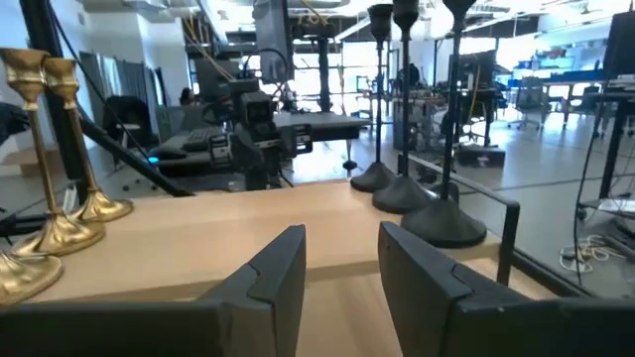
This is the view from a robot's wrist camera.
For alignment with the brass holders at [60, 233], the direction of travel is left.
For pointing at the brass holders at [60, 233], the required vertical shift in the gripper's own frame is down.
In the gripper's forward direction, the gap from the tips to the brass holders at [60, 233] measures 13.8 cm.
